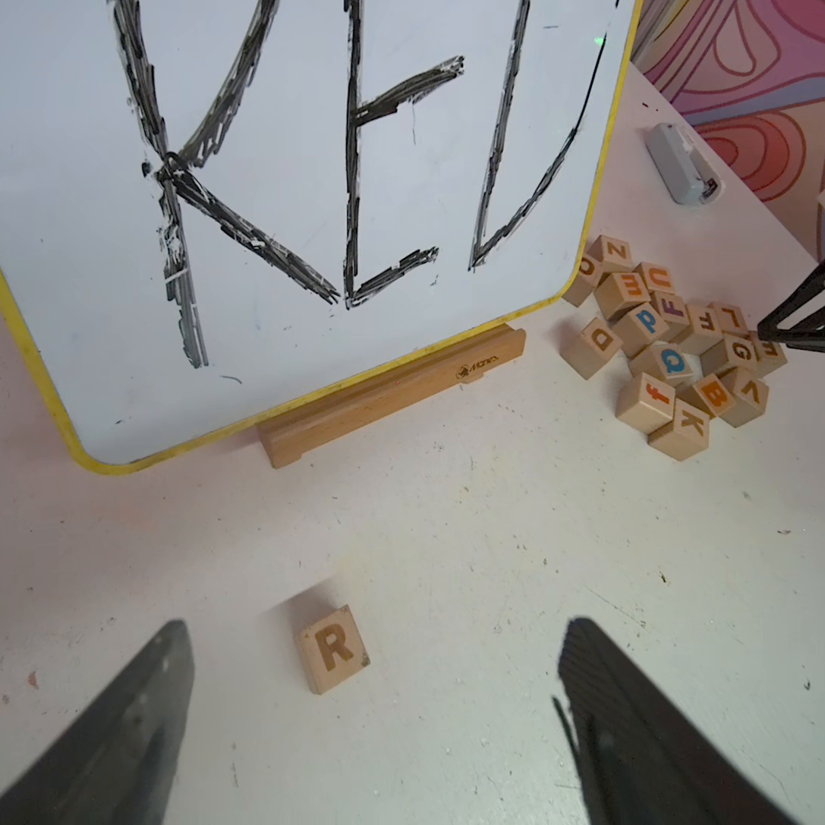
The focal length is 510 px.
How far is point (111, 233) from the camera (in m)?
0.20
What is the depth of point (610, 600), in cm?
34.7
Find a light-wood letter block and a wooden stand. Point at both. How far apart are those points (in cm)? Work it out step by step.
Light-wood letter block: pixel (681, 437), depth ≈ 39.6 cm
Wooden stand: pixel (372, 399), depth ≈ 31.3 cm
Difference in the image plane ≈ 24.1 cm
Depth difference = 39.6 − 31.3 = 8.3 cm
Total distance = √(difference in the image plane² + depth difference²) = √(24.1² + 8.3²) = 25.5 cm
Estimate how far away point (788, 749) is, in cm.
32.7
